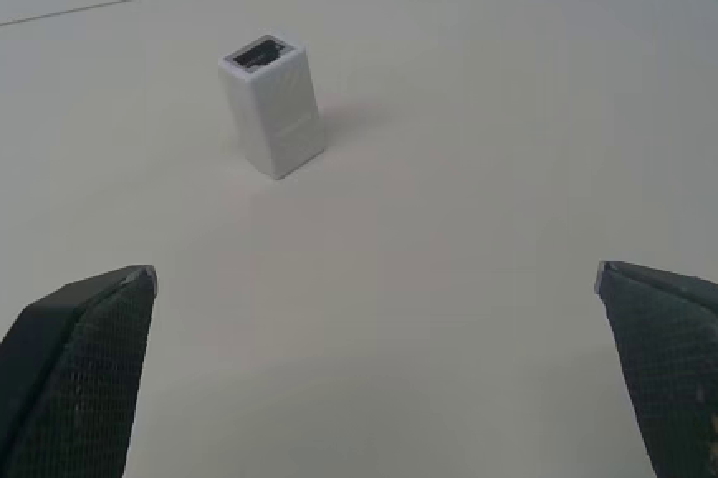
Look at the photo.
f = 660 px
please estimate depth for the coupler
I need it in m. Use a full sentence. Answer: Measured from the camera, the coupler is 0.183 metres away.
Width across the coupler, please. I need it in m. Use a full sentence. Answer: The real width of the coupler is roughly 0.025 metres.
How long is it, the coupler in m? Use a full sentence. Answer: Measured end to end, the coupler is approximately 0.040 metres.
